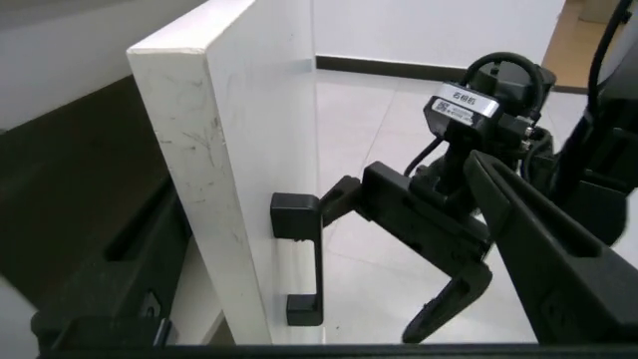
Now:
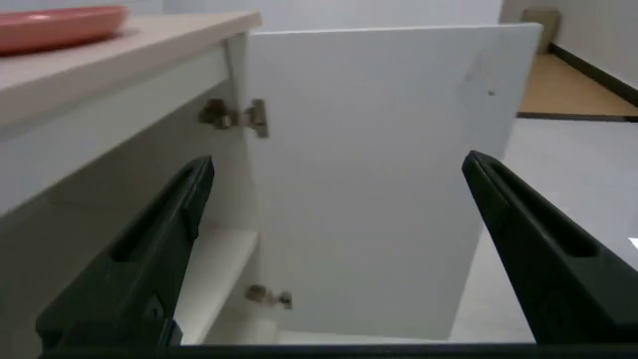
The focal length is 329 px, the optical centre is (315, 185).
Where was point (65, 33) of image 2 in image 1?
out of view
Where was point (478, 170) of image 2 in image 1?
on the gripper
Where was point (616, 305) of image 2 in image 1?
on the gripper
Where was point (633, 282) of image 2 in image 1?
on the gripper
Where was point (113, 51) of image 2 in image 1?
out of view
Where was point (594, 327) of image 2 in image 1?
on the gripper
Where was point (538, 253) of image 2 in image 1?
on the gripper
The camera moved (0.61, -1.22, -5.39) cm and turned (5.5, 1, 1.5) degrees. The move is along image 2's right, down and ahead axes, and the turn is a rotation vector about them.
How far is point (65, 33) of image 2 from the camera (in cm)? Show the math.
Same point in image 1: out of view, so can't triangulate
Depth by eye ≈ 27.1 cm
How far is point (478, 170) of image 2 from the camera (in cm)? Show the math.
Same point in image 1: it moves with the camera, so can't triangulate
Depth by eye ≈ 12.4 cm
